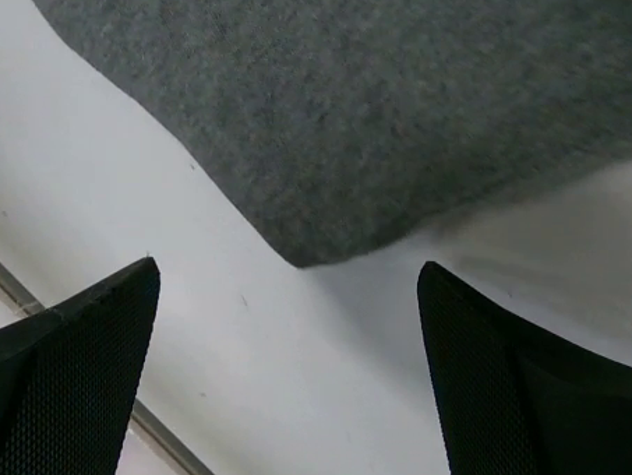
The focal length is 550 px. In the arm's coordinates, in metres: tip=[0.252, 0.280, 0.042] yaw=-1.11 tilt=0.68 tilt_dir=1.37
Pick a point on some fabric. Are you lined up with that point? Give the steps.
Fabric: at (377, 50)
Where the gripper would land if it went straight down: (337, 228)
Error right in the picture: about 0.008 m
Error up in the picture: about 0.055 m
Picture right, in the arm's axes = (cos(yaw), sin(yaw)) = (cos(-1.11), sin(-1.11)) = (0.445, -0.896)
Picture up, in the arm's axes = (-sin(yaw), cos(yaw)) = (0.896, 0.445)
Move = error right * picture right + error up * picture up = 0.008 * (0.445, -0.896) + 0.055 * (0.896, 0.445) = (0.053, 0.017) m
Goal = tip + move = (0.252, 0.280) + (0.053, 0.017) = (0.305, 0.297) m
Distance to move = sqrt(0.053^2 + 0.017^2) = 0.056 m
Lined up (within 0.02 m)? 0.056 >= 0.02, so no
